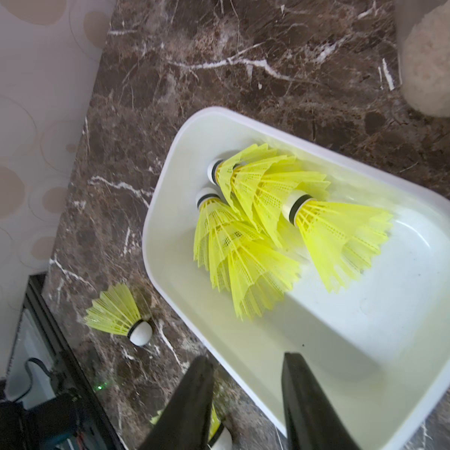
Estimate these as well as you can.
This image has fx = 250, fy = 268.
From the fingertips, how far forward (along the gripper axis) is the shuttlecock seen at (112,316), in cm?
17.3cm.
what sideways move puts the gripper in line with the shuttlecock seen at (112,316), in cm?
17.4cm to the left.
